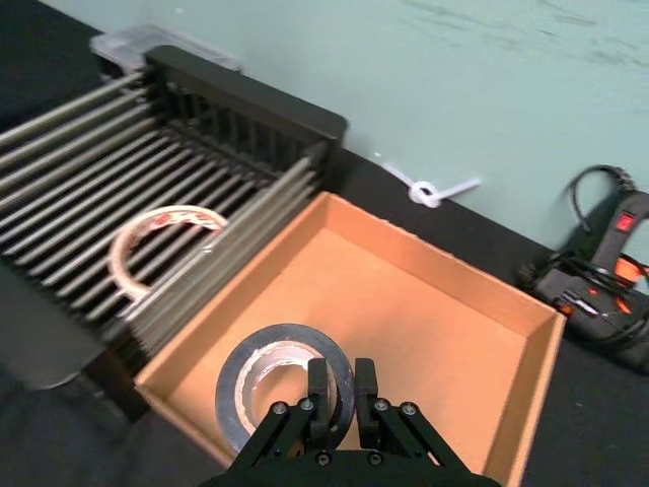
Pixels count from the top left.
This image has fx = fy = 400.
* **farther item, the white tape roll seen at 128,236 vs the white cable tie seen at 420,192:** the white cable tie
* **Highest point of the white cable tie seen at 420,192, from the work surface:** 0.032 m
